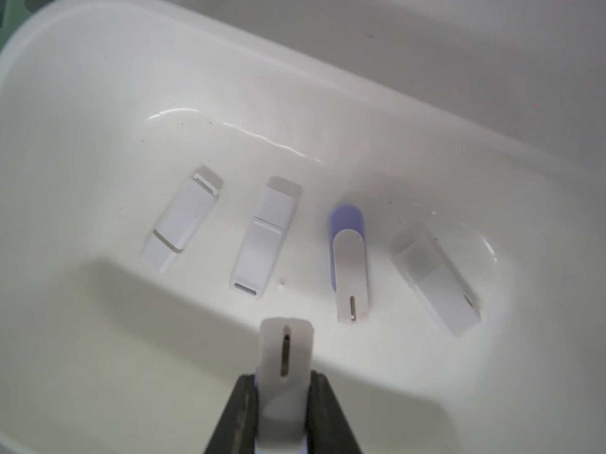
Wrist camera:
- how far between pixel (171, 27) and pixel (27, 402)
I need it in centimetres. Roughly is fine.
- About 15 cm, straight-line.
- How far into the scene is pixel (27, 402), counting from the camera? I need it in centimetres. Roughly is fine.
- 11 cm from the camera.
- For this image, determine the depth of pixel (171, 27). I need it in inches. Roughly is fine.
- Its depth is about 3 in.
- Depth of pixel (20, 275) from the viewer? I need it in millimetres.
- It's about 117 mm away.
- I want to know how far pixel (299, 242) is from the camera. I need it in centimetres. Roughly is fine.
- The camera is 16 cm from pixel (299, 242).
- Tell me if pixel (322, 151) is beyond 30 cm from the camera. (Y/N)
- N
